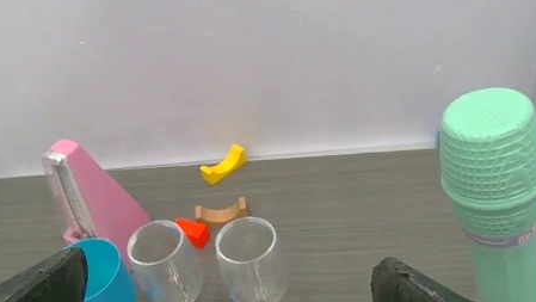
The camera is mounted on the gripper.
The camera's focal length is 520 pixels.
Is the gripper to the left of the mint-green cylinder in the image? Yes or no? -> yes
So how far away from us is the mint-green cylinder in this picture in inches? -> approximately 8.7 in
